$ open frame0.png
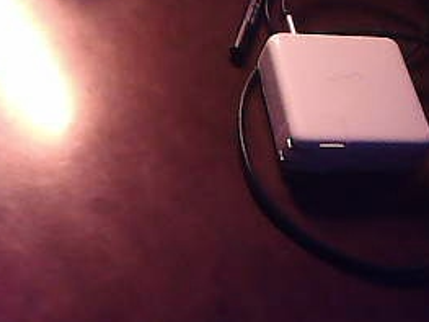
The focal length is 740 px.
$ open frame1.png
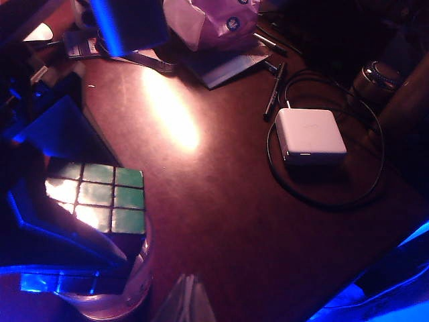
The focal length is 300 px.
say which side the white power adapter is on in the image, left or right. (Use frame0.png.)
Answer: Right
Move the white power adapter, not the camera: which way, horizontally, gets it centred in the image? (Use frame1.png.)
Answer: Left
